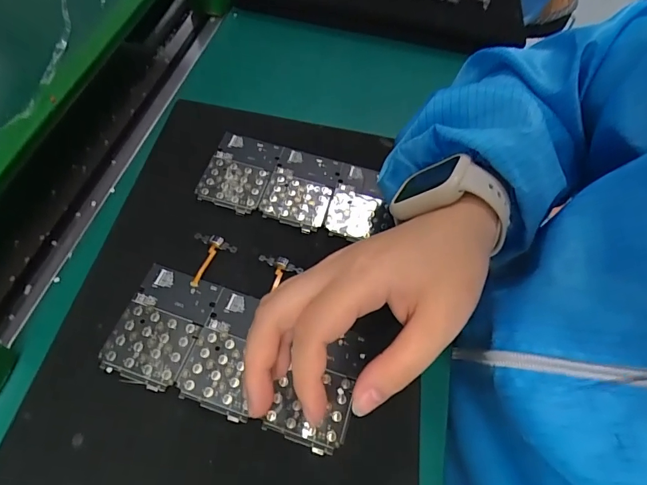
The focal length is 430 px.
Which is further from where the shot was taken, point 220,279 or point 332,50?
point 332,50

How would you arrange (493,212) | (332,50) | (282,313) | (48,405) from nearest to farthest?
1. (282,313)
2. (493,212)
3. (48,405)
4. (332,50)

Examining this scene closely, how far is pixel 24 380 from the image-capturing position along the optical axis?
268 millimetres

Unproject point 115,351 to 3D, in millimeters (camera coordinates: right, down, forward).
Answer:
(-137, 72, 277)

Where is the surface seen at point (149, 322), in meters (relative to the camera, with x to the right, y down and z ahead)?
(-0.120, 0.055, 0.290)

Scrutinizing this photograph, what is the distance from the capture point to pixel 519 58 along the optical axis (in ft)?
1.038

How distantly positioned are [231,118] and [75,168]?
145 mm

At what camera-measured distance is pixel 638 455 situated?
0.182 m

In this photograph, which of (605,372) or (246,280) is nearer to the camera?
(605,372)

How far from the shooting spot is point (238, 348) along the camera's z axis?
29.0cm

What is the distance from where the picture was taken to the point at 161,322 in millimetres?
291

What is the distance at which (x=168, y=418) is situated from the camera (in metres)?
0.263

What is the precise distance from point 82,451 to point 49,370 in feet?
0.189

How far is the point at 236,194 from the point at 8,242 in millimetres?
178

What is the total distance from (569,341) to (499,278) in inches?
1.94

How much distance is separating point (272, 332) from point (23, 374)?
18.9 cm

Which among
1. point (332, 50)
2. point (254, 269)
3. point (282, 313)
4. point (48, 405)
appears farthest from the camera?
point (332, 50)

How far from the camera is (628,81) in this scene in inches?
9.60

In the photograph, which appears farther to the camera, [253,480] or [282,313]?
[253,480]

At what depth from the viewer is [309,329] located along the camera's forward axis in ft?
0.606

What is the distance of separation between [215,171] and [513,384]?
0.888 ft

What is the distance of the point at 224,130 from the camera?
1.283 feet

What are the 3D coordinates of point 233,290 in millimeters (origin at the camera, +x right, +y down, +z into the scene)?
(-66, 35, 311)
